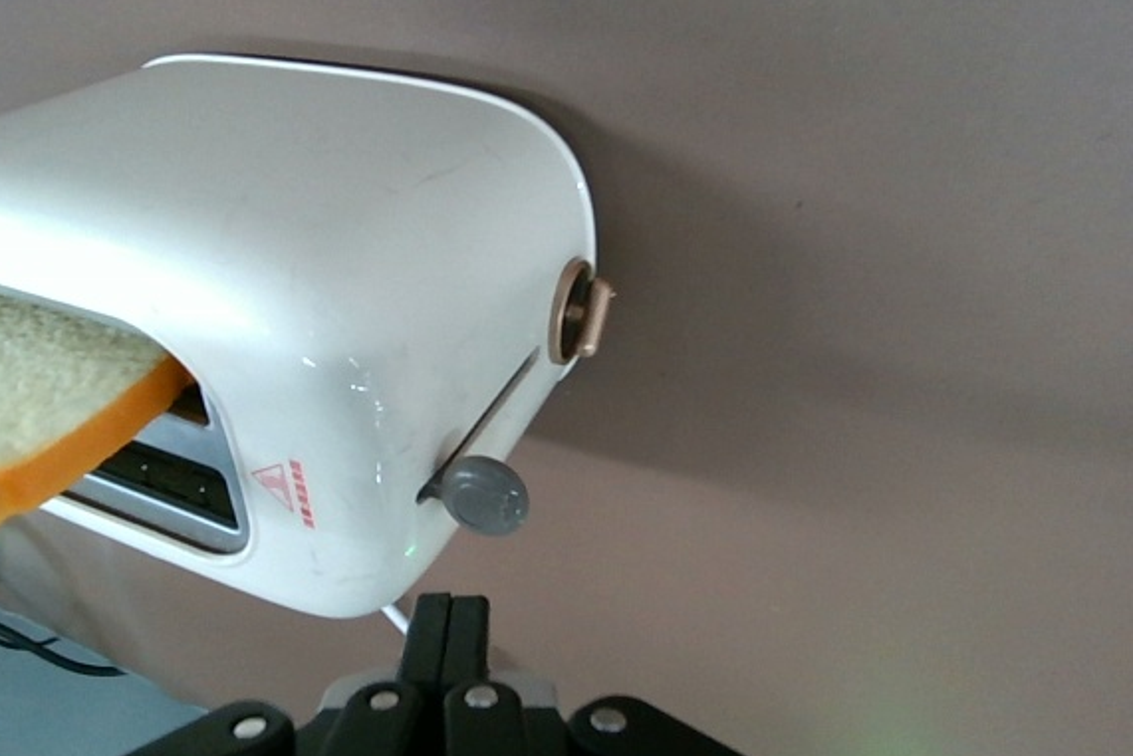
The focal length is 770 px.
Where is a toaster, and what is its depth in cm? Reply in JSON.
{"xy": [354, 247], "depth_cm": 19.3}
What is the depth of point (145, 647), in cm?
74.1
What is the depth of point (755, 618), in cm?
38.2
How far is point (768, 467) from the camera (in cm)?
33.1
